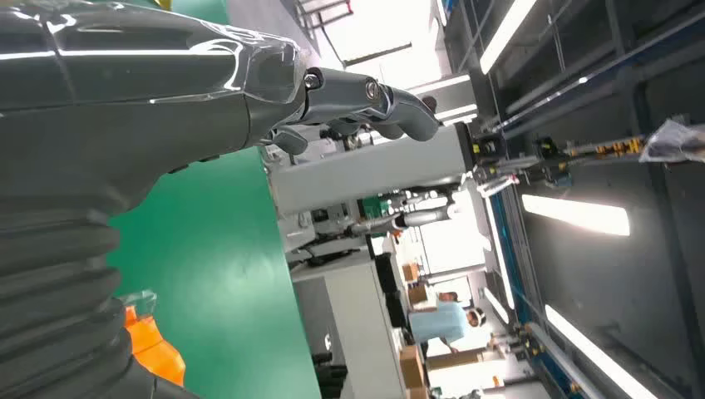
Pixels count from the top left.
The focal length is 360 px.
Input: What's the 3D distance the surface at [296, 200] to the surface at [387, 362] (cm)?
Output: 131.9 centimeters.
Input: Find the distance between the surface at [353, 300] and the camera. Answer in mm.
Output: 2371 millimeters.
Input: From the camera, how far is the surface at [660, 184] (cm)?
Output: 264.0 centimeters.
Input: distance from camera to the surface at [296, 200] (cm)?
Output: 168.3 centimeters.
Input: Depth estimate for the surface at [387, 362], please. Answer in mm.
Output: 2309 millimeters.
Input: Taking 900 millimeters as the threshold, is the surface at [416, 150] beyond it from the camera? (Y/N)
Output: Y.
